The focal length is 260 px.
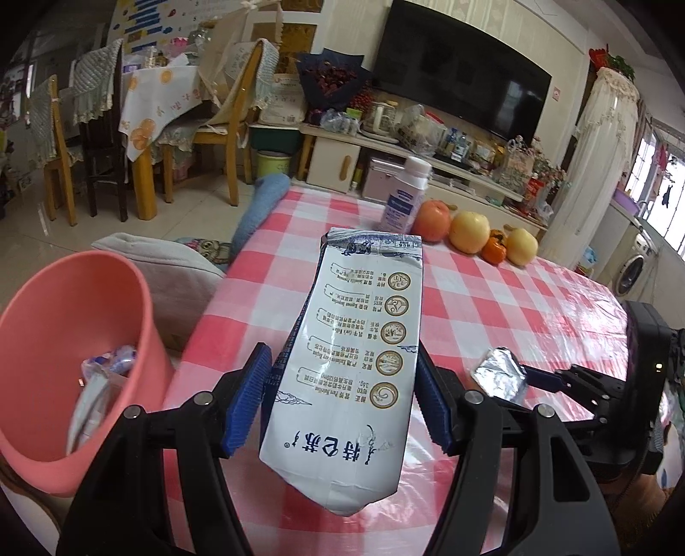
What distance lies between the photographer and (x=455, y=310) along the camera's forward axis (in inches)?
12.42

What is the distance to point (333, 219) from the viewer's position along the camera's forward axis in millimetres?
431

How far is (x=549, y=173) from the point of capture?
4.403ft

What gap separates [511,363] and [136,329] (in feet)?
1.252

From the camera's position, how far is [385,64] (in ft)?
3.833

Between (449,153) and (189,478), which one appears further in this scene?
(449,153)

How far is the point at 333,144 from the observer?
128.1 centimetres

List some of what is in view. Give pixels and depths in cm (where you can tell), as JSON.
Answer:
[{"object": "milk carton", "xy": [347, 368], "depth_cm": 10.0}, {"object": "pink bin", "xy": [77, 342]}, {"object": "checked table", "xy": [514, 300], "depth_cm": 37.1}]

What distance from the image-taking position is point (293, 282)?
0.957ft

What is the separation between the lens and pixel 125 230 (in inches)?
38.49

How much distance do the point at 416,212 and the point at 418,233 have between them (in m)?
0.045

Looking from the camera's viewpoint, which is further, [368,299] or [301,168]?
[301,168]

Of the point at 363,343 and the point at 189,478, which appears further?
the point at 363,343

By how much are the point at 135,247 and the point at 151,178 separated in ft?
3.565

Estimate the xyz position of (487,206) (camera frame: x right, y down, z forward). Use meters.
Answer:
(0.946, -0.461, 1.432)

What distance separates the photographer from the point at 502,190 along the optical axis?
1369 mm

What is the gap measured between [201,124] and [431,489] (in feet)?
4.828

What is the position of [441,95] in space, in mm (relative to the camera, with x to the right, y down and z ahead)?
(647, -1152, 1256)
